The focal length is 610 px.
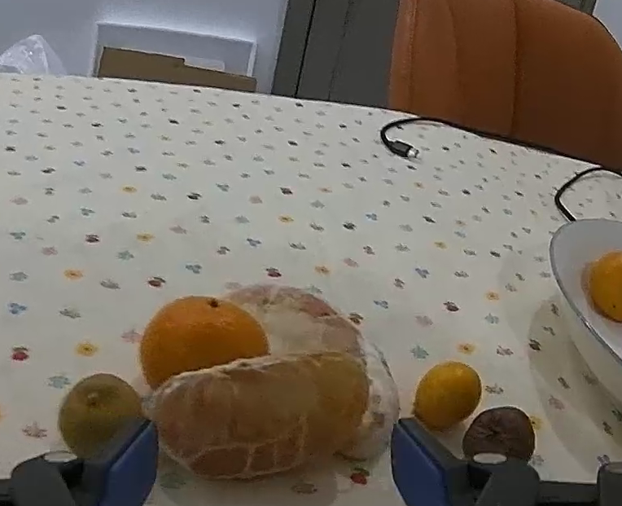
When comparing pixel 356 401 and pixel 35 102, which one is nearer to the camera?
pixel 356 401

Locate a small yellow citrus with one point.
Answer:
(448,393)

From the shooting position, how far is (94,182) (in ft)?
1.089

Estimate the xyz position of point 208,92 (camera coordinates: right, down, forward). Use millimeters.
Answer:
(-89, -141, 512)

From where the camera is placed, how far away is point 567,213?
43.7cm

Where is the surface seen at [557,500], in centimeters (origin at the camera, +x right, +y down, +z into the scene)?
(4.1, 4.0, 8.8)

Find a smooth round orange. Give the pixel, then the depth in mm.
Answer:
(203, 342), 193 mm

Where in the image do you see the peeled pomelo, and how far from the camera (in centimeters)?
(265, 424), 17.5 centimeters

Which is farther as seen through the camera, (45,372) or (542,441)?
(542,441)

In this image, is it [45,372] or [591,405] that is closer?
[45,372]

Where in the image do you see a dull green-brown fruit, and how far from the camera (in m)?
[99, 413], 0.167 m

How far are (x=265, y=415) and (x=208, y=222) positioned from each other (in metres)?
0.163

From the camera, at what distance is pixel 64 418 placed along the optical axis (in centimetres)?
16.7

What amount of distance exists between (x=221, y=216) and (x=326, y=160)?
4.91 inches

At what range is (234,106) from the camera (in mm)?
491

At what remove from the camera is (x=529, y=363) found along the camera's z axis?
0.869 feet

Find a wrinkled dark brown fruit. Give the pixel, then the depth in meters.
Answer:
[498,433], 0.197 meters

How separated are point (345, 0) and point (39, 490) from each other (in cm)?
169.8

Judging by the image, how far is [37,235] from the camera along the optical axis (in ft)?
0.902

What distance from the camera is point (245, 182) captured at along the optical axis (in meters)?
0.368

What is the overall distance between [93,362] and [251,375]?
0.239 feet

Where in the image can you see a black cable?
(570,187)

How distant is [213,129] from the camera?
1.440 ft
